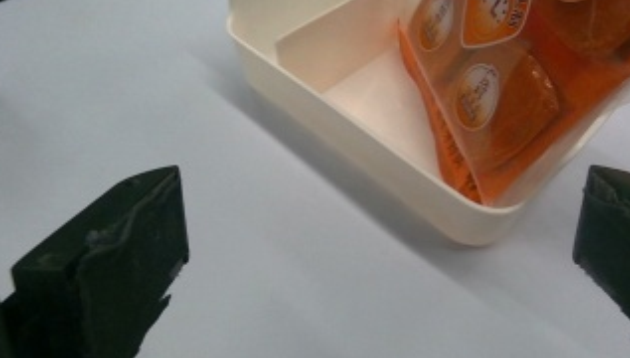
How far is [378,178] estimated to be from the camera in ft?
0.83

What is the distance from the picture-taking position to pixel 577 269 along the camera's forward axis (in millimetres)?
225

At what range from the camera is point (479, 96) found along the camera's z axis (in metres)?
0.22

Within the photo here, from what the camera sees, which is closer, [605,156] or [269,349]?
[269,349]

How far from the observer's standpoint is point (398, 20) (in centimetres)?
32.4

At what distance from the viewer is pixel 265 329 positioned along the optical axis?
222 millimetres

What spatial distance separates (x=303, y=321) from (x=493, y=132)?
5.39 inches

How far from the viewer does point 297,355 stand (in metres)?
0.21

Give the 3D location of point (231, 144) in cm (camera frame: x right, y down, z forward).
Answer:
(-5.6, -2.4, 29.8)

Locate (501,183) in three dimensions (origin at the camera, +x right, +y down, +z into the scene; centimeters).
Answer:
(9.6, 0.2, 21.6)

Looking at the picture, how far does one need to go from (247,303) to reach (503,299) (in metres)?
0.13

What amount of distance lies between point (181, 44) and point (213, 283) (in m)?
0.22

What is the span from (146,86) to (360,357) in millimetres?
255

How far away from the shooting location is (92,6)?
413 millimetres

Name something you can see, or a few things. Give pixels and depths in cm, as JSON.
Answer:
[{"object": "tray", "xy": [360, 164], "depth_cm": 26.2}, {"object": "bag", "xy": [539, 48], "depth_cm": 19.1}]

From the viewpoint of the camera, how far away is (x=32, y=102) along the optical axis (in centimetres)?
33.8

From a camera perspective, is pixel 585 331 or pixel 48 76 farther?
pixel 48 76

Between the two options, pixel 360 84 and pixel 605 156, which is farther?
pixel 360 84
